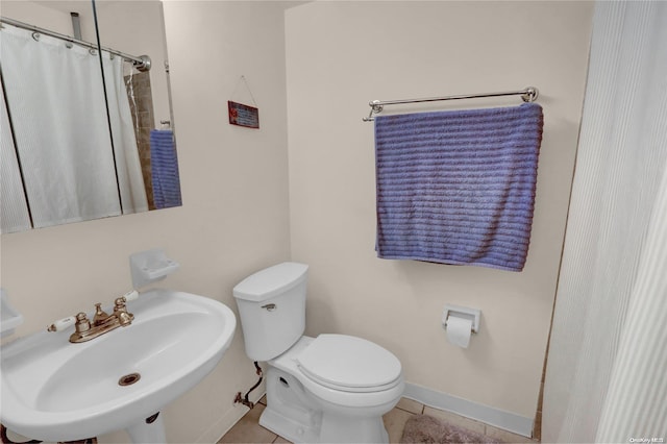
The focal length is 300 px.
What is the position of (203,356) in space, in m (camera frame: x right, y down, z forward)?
(-0.32, 0.34, 0.76)

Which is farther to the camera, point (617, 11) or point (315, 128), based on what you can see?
point (315, 128)

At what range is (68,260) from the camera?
2.86 feet

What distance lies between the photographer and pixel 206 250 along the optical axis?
4.23ft

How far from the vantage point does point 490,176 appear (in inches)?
47.5

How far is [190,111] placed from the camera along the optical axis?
1163 millimetres

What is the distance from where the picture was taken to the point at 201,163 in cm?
123

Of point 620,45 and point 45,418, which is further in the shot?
point 620,45

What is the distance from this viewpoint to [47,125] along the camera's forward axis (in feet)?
2.61

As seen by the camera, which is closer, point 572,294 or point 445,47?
point 572,294

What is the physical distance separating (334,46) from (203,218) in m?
1.04

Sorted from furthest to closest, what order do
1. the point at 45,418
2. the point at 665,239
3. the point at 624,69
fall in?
the point at 624,69
the point at 45,418
the point at 665,239

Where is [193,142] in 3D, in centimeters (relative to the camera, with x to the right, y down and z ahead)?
(-55, -31, 118)

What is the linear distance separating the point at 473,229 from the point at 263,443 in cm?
137

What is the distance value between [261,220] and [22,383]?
1.01m

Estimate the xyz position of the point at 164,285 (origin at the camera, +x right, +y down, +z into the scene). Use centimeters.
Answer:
(-63, 23, 113)

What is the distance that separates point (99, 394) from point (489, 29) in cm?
180

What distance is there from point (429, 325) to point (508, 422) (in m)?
0.58

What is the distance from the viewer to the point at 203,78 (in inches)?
47.5

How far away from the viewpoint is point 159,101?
3.42 feet

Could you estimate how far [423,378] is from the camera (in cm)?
164

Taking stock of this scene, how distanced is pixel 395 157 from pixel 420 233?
356 mm

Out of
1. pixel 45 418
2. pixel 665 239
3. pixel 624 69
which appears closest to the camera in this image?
pixel 665 239
